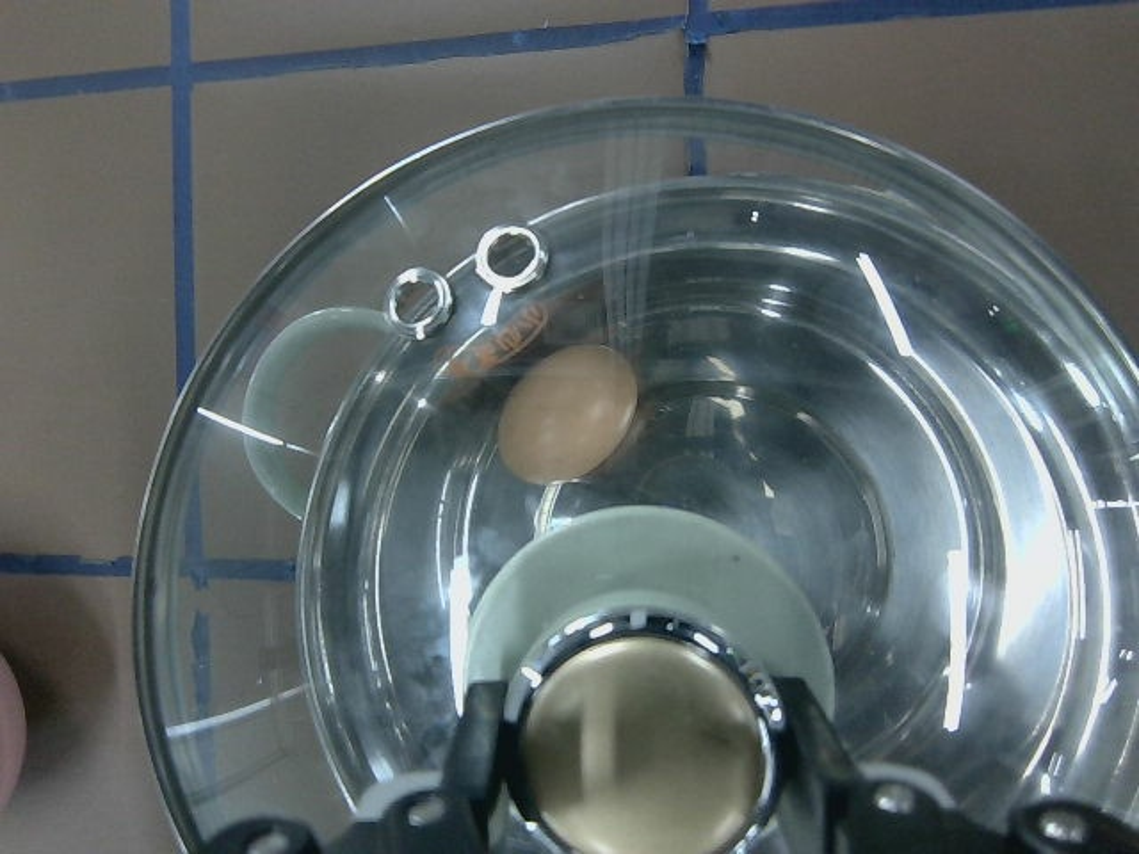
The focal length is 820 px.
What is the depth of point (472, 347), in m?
0.233
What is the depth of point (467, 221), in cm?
20.5
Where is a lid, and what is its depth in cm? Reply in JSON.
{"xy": [737, 328], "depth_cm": 23.8}
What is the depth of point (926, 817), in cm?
10.7
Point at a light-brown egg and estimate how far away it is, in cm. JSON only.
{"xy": [566, 413], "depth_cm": 26.6}
